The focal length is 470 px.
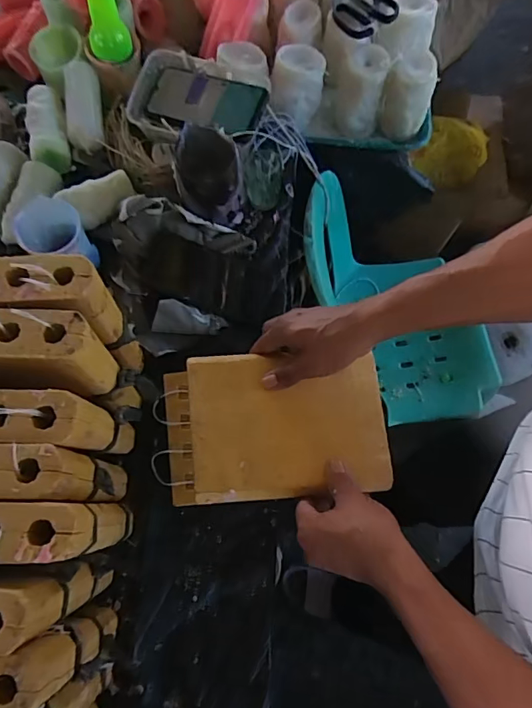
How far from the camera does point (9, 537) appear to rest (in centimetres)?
33.4

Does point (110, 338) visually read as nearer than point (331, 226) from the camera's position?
Yes

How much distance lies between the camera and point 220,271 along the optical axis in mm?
630

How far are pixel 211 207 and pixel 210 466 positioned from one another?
32.2cm

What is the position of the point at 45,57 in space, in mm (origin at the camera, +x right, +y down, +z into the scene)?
(-303, -401, 682)

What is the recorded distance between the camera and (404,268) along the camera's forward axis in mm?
1019

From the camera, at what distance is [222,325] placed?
0.603 metres

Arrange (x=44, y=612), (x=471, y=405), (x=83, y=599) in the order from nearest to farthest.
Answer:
(x=44, y=612)
(x=83, y=599)
(x=471, y=405)

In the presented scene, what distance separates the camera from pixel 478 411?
94.5cm

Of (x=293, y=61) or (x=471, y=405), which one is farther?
(x=471, y=405)

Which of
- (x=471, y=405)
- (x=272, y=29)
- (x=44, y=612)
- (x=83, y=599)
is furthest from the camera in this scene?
(x=471, y=405)

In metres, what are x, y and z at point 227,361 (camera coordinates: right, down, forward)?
(-0.042, 0.010, 0.515)

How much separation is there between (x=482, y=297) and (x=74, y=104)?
0.555 meters

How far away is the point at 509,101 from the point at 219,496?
1.382m

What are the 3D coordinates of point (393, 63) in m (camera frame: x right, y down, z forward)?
(0.170, -0.383, 0.673)

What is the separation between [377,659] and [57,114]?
4.052 ft

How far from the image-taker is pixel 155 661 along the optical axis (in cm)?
50.1

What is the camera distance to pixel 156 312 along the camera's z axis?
1.932 ft

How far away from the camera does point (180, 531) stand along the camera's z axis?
0.533 m

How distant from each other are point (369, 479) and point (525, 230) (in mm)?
264

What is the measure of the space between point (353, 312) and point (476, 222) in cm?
111.3

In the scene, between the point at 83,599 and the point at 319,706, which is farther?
the point at 319,706

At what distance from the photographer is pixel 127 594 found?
0.499 m
